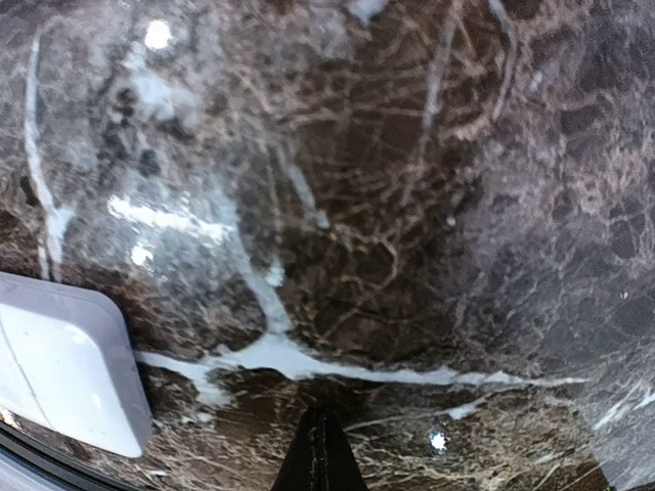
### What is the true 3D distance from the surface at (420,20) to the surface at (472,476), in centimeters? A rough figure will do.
15 cm

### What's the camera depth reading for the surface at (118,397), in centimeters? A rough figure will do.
7 cm

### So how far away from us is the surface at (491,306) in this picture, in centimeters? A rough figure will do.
8 cm

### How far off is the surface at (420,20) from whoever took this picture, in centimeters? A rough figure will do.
5 cm

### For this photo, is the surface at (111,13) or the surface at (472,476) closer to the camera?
the surface at (111,13)

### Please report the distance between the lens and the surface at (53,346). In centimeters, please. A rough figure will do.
7 cm

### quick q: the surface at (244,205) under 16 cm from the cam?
yes

